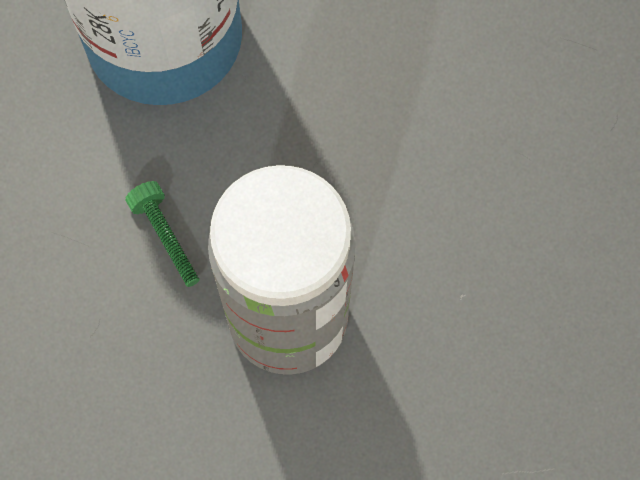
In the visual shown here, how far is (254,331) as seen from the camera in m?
0.499

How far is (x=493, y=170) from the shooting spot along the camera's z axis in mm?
614

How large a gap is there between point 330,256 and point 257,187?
0.041 metres

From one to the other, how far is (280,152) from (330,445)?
15.9 centimetres

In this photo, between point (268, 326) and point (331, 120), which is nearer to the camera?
point (268, 326)

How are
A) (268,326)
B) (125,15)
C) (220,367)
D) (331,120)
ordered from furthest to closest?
(331,120), (220,367), (125,15), (268,326)

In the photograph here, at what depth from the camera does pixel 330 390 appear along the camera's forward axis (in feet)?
1.890

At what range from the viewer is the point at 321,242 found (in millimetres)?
453

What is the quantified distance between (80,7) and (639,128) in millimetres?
302

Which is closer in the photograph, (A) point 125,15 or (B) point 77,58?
(A) point 125,15

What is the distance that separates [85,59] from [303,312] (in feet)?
0.808

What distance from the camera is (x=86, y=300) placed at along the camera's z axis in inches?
23.24

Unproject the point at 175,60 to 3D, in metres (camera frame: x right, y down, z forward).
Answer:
(-0.073, -0.091, 0.580)

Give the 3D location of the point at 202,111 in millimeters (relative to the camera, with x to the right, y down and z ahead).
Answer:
(-64, -70, 624)

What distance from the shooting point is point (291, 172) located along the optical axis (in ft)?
1.515

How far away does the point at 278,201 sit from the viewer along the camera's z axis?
1.502ft

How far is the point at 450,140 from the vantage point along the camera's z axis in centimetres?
61.9
